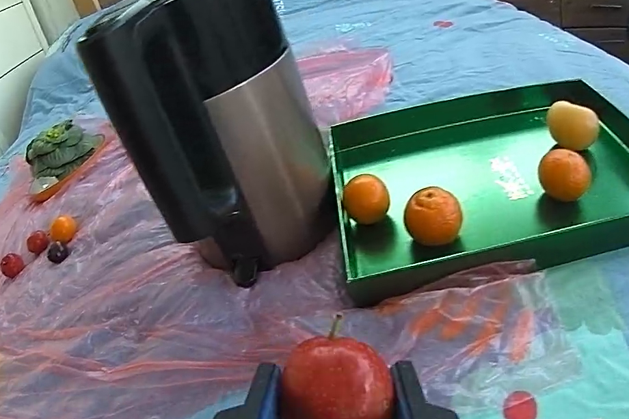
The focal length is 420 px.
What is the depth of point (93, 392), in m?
0.289
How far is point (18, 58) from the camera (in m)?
1.336
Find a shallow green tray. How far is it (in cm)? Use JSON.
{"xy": [480, 146], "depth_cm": 39.0}
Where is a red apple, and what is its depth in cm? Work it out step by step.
Location: (336, 384)
Opposite edges: (281, 391), (393, 394)
Apparent span = √((393 − 281)² + (394 − 391)²) = 112 px
Actual span ≈ 3.0 cm
Distance = focal length × actual span / apparent span = 420 × 3.0 / 112 = 11.2 cm
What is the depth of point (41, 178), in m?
0.598
